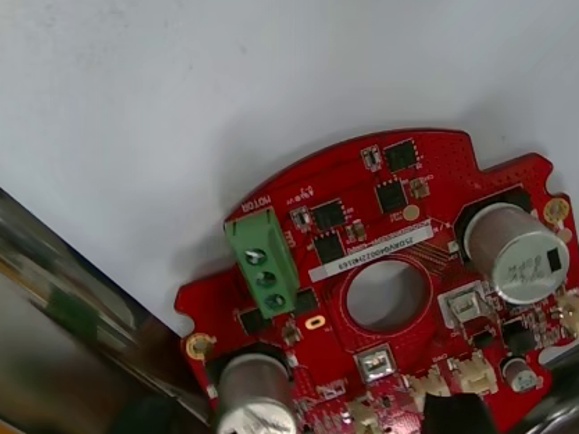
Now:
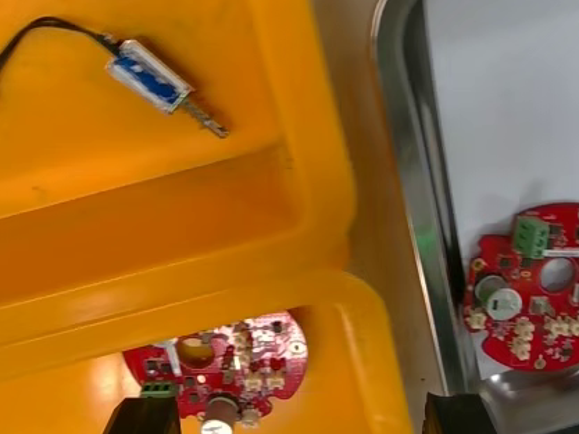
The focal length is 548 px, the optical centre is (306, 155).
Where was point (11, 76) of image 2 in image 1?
out of view
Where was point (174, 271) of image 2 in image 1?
out of view
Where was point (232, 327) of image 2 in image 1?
out of view
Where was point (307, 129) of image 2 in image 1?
out of view
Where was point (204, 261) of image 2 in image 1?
out of view
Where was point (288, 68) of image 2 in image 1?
out of view
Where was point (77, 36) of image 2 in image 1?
out of view
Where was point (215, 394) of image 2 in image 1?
out of view
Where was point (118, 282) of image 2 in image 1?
out of view
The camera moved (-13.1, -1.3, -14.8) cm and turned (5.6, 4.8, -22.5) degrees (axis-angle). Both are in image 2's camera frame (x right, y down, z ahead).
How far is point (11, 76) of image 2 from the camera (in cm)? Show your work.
In image 1: out of view, so can't triangulate
Depth by eye ≈ 21.6 cm
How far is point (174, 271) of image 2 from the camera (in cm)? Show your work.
In image 1: out of view, so can't triangulate
Depth by eye ≈ 18.1 cm
